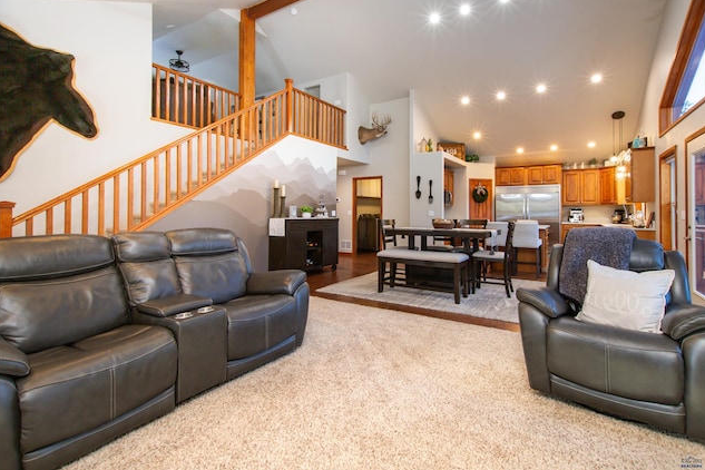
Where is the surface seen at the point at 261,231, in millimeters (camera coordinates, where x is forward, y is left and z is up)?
(5851, 1541, 66)

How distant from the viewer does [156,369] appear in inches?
68.5

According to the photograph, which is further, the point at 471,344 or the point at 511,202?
the point at 511,202

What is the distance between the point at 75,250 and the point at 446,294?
3.85 metres

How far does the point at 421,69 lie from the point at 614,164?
5063 mm

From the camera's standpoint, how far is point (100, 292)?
205 centimetres

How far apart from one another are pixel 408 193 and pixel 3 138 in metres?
6.63

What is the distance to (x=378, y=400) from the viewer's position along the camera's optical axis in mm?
1980

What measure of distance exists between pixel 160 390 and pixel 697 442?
8.50 ft

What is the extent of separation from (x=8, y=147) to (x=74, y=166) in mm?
583

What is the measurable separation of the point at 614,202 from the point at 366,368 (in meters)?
8.54

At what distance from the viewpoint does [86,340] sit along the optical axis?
1.87 m

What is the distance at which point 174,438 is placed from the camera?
5.40ft

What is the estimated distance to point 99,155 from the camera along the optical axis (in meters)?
4.43

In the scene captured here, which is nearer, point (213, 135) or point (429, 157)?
point (213, 135)

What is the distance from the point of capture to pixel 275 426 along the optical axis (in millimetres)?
1741

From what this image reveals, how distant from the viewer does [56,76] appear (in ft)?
13.4

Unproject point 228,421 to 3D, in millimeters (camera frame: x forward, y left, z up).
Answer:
(1785, 636, -959)

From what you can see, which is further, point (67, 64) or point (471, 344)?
point (67, 64)

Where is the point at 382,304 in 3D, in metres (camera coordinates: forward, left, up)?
(4.03, -0.35, -0.81)

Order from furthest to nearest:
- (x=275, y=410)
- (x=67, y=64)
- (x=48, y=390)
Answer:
(x=67, y=64) > (x=275, y=410) > (x=48, y=390)

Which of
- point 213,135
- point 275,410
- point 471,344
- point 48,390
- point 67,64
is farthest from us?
point 213,135

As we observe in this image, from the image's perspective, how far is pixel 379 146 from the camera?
8384mm
